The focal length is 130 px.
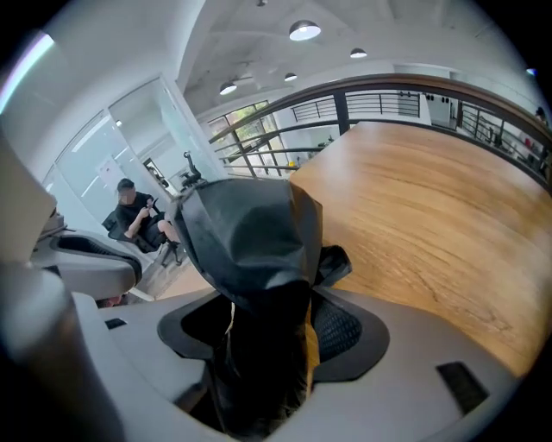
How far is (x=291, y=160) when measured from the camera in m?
6.056

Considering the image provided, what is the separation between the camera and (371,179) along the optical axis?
0.673 feet

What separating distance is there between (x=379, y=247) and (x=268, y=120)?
23.023 ft

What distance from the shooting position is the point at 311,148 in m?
0.921

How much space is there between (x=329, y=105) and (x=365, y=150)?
643.4 centimetres

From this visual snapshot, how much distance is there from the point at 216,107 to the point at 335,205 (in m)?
5.402

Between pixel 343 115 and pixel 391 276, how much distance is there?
2.744ft

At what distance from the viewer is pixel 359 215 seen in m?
0.169

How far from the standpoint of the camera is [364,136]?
1.104ft

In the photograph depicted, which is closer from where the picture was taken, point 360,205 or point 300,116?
point 360,205

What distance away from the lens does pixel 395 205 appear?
155mm

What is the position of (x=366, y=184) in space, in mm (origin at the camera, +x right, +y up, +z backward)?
(164, 67, -202)

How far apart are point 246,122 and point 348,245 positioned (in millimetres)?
1478

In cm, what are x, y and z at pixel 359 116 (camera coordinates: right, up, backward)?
(322.4, 405.8, -370.0)

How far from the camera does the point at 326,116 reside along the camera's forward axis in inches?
182.65

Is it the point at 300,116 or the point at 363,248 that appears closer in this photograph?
the point at 363,248

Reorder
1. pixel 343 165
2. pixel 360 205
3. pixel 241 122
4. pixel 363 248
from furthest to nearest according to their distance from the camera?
pixel 241 122, pixel 343 165, pixel 360 205, pixel 363 248

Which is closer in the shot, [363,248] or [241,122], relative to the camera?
[363,248]

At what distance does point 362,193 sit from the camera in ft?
0.629

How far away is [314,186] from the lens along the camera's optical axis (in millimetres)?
241

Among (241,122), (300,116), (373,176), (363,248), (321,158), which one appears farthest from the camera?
(300,116)

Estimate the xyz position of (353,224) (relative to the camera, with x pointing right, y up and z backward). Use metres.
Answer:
(0.106, -0.005, -0.163)

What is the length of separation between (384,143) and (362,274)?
38.9 cm
